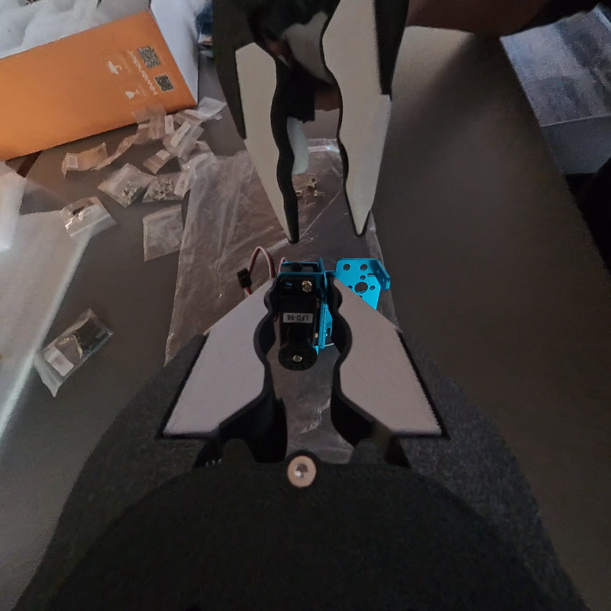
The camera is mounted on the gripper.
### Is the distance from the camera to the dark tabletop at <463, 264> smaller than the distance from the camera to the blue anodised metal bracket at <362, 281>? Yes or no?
No.

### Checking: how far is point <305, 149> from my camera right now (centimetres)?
18.7 centimetres.

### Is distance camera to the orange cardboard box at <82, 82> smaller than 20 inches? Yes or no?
Yes.

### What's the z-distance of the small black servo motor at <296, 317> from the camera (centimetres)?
13.1 centimetres.

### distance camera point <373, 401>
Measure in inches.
2.7 inches.

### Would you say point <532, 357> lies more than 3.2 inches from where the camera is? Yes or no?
Yes.

